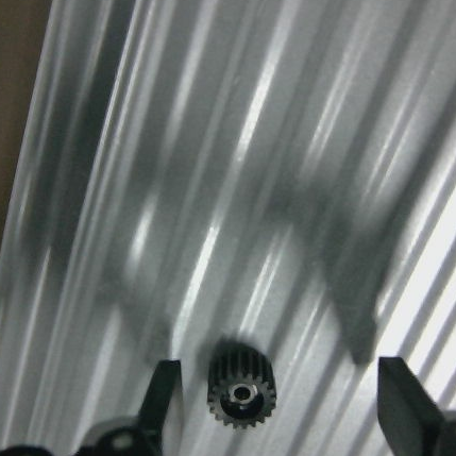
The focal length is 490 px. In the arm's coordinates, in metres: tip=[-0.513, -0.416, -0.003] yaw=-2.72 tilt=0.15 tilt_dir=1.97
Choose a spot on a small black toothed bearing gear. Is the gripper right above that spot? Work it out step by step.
Small black toothed bearing gear: pixel (241, 395)
Spot straight below the gripper: (279, 386)
Error right in the picture ≈ -0.012 m
Error up in the picture ≈ 0.001 m
Picture right, in the arm's axes = (cos(yaw), sin(yaw)) = (cos(-2.72), sin(-2.72)) = (-0.912, -0.409)
Picture up, in the arm's axes = (-sin(yaw), cos(yaw)) = (0.409, -0.912)
Move = error right * picture right + error up * picture up = -0.012 * (-0.912, -0.409) + 0.001 * (0.409, -0.912) = (0.011, 0.004) m
New position = tip + move = (-0.513, -0.416) + (0.011, 0.004) = (-0.502, -0.412) m
Length of the move = sqrt(0.011^2 + 0.004^2) = 0.012 m
Lined up (within 0.02 m)? 0.012 < 0.02, so yes
